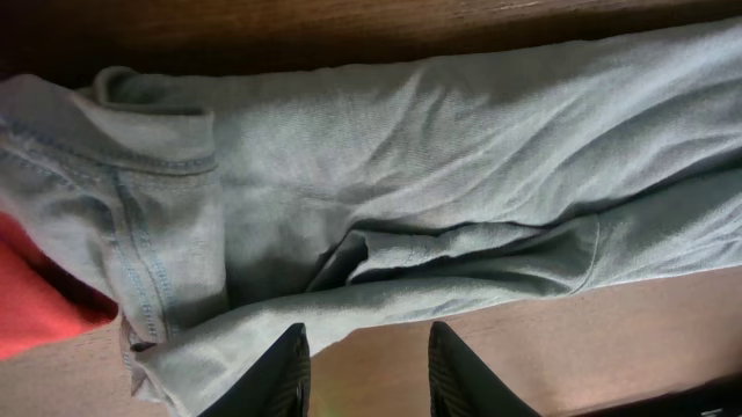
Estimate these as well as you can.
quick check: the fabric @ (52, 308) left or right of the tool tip Left.
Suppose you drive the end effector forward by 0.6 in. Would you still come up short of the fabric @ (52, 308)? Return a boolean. True
